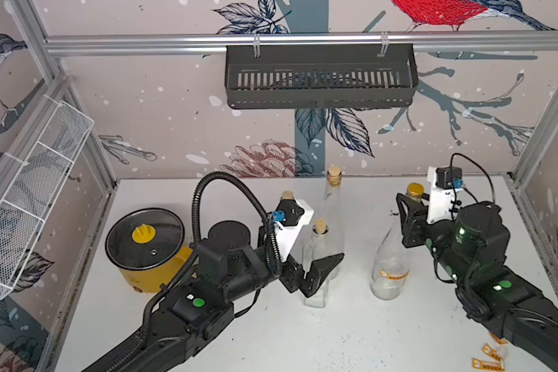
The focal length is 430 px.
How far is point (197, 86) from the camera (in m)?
1.035
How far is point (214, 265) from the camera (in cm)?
55.5
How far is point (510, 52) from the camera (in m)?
0.992
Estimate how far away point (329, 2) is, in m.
0.912
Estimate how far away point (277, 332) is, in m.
0.946
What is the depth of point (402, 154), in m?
1.214
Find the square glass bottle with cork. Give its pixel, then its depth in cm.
(288, 203), 60.8 cm
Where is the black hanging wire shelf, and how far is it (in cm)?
(254, 80), 94.9 cm
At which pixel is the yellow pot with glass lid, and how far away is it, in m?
(147, 249), 0.924 m
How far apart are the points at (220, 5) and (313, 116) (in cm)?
35.3
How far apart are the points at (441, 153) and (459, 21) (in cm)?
38.2
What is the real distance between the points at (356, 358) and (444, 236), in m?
0.367
